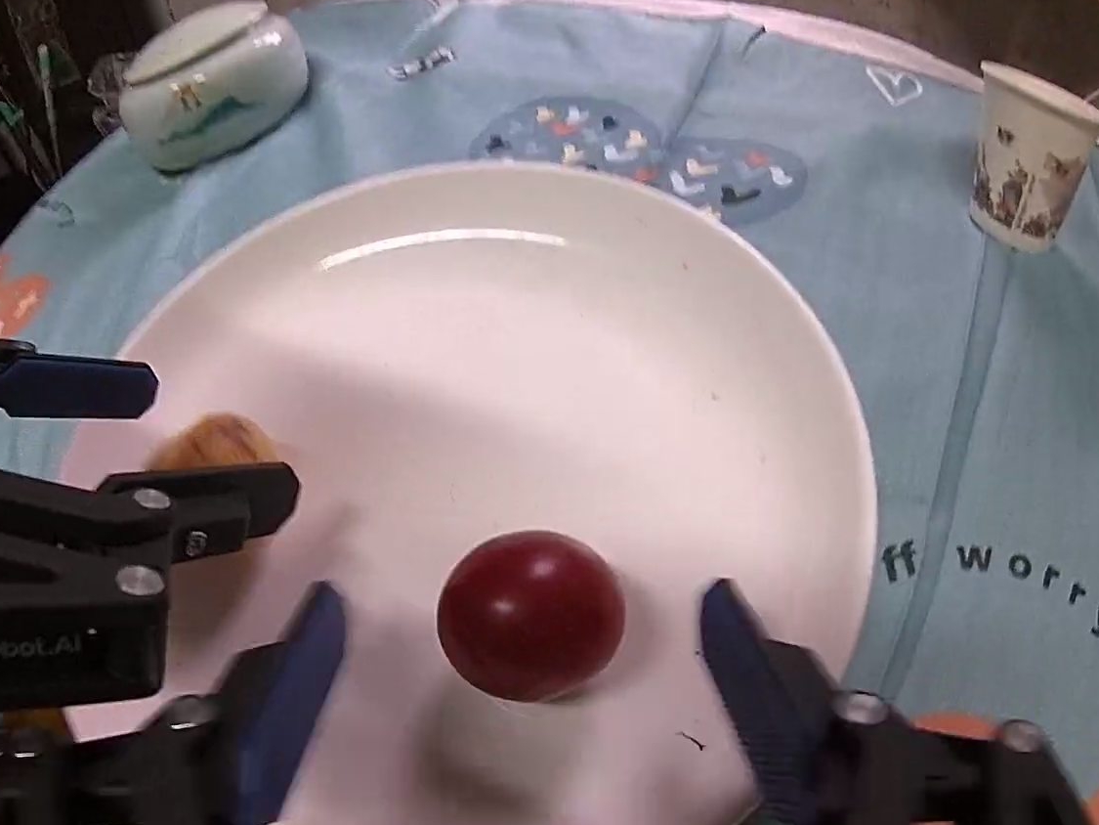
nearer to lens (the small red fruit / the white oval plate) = The small red fruit.
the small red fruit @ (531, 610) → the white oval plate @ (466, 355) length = 11.0 centimeters.
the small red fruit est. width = 4.1 centimeters.
